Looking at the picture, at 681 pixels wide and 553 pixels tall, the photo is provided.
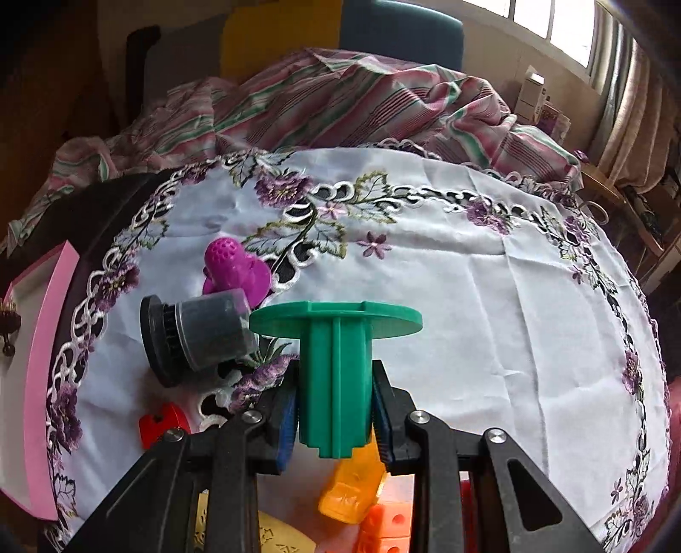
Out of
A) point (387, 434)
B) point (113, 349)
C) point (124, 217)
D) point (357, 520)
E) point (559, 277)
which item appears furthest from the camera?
point (124, 217)

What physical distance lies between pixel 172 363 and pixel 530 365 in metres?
0.254

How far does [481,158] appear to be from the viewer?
31.3 cm

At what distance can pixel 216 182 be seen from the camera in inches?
10.73

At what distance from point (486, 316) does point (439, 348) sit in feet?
0.182

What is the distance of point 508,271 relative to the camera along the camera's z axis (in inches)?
8.49

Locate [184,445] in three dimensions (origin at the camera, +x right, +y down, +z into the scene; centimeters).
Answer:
(-4.7, 4.7, 6.3)

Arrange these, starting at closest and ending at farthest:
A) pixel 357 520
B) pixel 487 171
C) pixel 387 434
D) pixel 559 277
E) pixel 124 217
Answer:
pixel 387 434, pixel 357 520, pixel 559 277, pixel 124 217, pixel 487 171

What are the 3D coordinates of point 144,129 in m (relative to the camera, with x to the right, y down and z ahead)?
(-0.500, -0.443, 0.441)

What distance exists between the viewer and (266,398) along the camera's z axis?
90 mm

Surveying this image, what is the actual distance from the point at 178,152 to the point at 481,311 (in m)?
0.590

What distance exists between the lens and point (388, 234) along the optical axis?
23.0 centimetres

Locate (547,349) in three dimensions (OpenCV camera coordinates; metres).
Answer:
(0.186, 0.046, 0.170)

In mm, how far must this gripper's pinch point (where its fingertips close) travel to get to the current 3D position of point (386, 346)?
57

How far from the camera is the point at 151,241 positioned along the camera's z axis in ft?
0.722

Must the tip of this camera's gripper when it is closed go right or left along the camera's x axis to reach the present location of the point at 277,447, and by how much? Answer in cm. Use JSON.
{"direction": "left", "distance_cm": 1.9}

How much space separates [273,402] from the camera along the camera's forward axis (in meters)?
0.087

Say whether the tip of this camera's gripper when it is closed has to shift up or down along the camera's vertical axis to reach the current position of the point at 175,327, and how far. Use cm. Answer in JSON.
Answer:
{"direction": "up", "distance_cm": 2.0}

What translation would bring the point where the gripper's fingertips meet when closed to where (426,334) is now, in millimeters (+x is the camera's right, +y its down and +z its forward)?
(65, -10, 51)

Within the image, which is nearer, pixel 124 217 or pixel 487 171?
pixel 124 217

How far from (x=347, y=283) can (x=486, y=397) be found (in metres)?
0.136

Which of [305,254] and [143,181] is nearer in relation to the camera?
[305,254]

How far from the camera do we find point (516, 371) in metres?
0.161

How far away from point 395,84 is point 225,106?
0.405 metres

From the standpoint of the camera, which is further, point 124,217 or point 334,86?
point 334,86

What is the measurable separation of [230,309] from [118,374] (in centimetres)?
12.0

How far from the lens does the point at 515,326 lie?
183 mm
